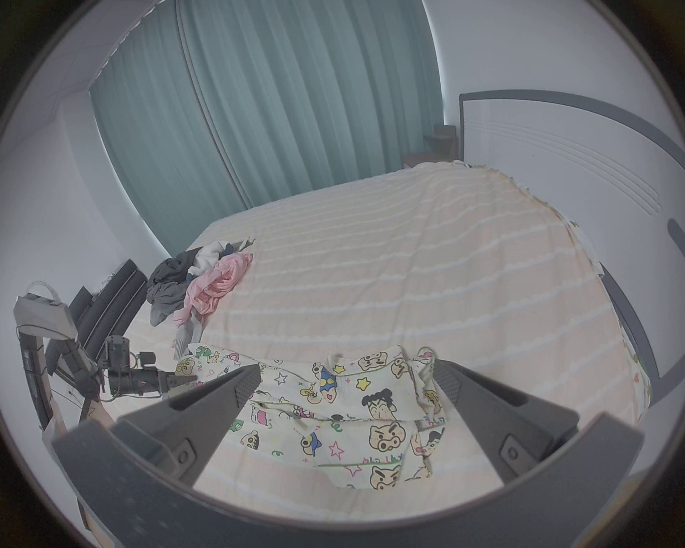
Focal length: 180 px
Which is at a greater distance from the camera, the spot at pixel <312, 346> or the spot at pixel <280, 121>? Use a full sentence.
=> Comparing the spot at pixel <312, 346> with the spot at pixel <280, 121>, the object at greater depth is the spot at pixel <280, 121>.
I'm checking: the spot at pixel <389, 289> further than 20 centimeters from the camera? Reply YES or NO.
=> YES
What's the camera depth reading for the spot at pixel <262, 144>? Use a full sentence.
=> The spot at pixel <262, 144> has a depth from the camera of 117.9 centimeters.
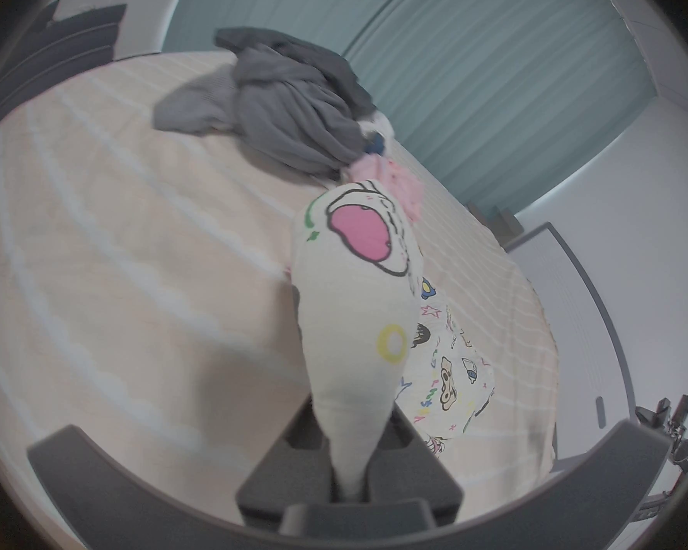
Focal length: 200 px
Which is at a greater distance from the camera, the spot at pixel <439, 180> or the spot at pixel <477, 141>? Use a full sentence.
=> Comparing the spot at pixel <439, 180> with the spot at pixel <477, 141>, the object at greater depth is the spot at pixel <439, 180>.
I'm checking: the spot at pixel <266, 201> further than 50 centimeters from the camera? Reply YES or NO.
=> NO
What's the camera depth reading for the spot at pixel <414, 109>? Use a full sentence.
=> The spot at pixel <414, 109> has a depth from the camera of 99.3 centimeters.
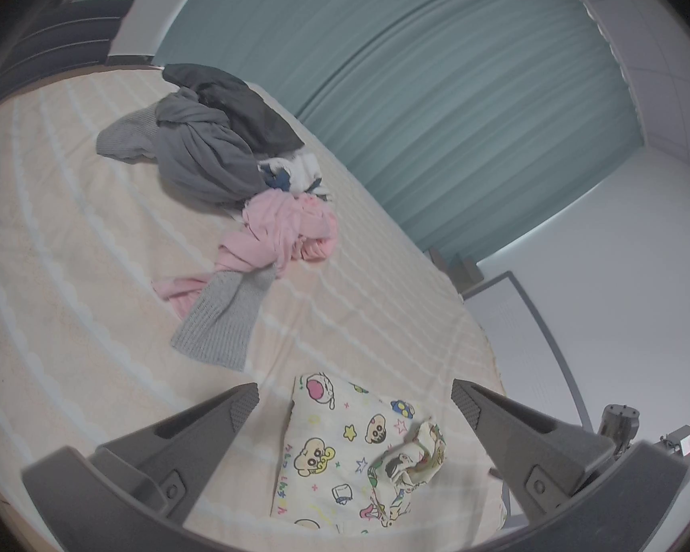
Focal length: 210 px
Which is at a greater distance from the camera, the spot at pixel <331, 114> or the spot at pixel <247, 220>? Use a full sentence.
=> Comparing the spot at pixel <331, 114> with the spot at pixel <247, 220>, the object at greater depth is the spot at pixel <331, 114>.
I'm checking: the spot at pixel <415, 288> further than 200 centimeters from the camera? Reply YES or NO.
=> NO
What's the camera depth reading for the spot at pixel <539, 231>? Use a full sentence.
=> The spot at pixel <539, 231> has a depth from the camera of 126.1 centimeters.
